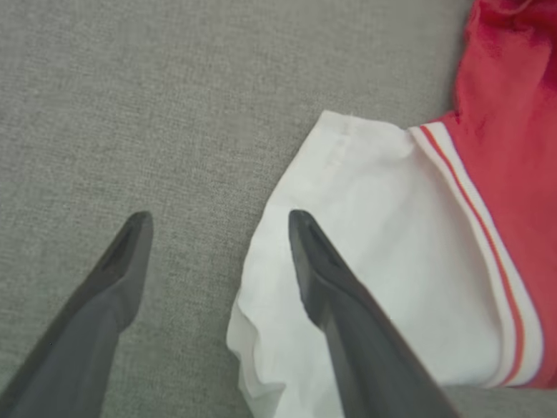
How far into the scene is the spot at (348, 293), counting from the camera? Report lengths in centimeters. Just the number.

7.9

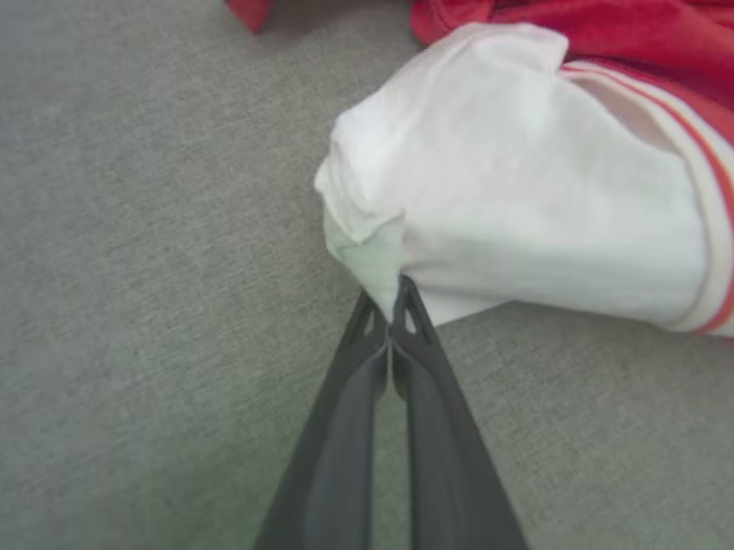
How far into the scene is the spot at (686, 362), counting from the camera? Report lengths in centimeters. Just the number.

12.3

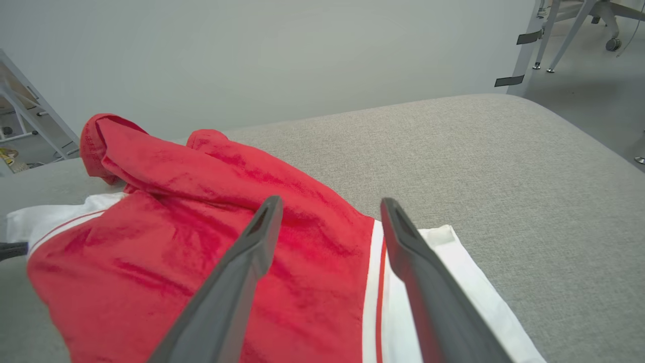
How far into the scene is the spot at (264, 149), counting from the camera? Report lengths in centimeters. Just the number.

34.4

